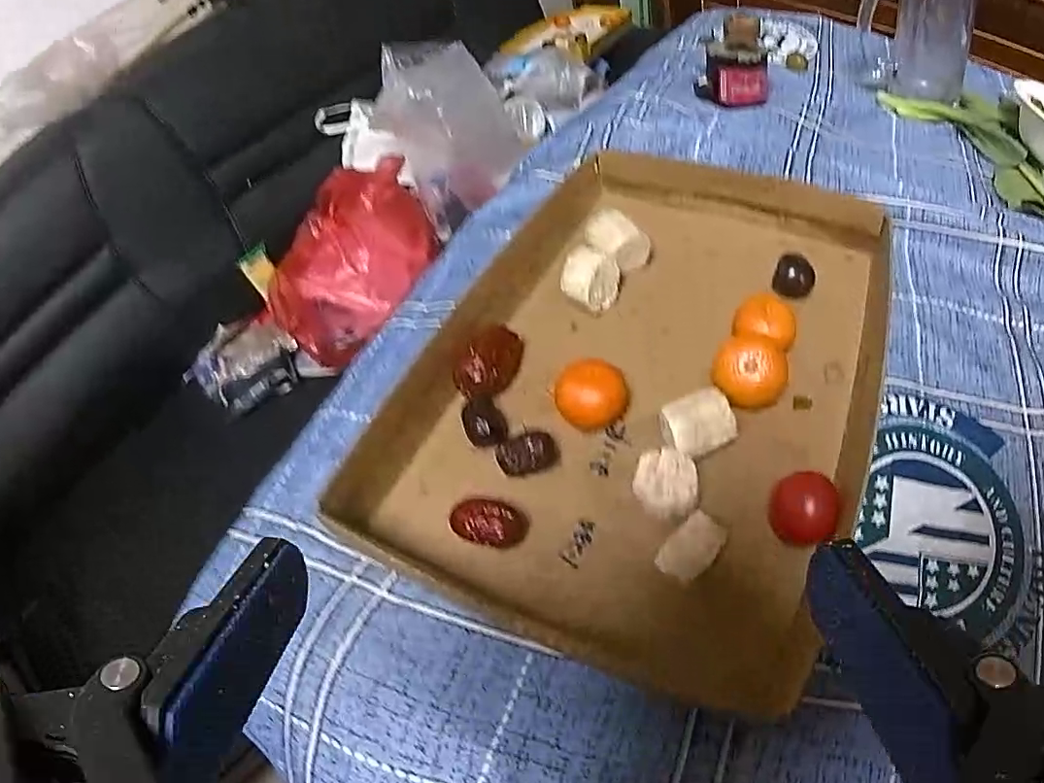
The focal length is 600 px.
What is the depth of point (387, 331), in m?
0.345
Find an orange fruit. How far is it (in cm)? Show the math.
Pixel: (746, 368)
Endpoints: (749, 336), (749, 408)
Apparent span = 408 - 336 = 72 px
Actual span ≈ 3.3 cm
Distance = focal length * actual span / apparent span = 600 * 3.3 / 72 = 27.5 cm
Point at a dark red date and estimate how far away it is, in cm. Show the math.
Pixel: (488, 522)
Endpoints: (450, 515), (528, 529)
Apparent span = sqrt((528 - 450)^2 + (529 - 515)^2) = 79 px
Actual span ≈ 3.4 cm
Distance = focal length * actual span / apparent span = 600 * 3.4 / 79 = 25.8 cm
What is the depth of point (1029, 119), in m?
0.371
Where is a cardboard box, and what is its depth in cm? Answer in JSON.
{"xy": [724, 640], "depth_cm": 21.1}
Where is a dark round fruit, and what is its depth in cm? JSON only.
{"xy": [794, 272], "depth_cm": 31.5}
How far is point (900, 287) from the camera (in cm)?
32.4
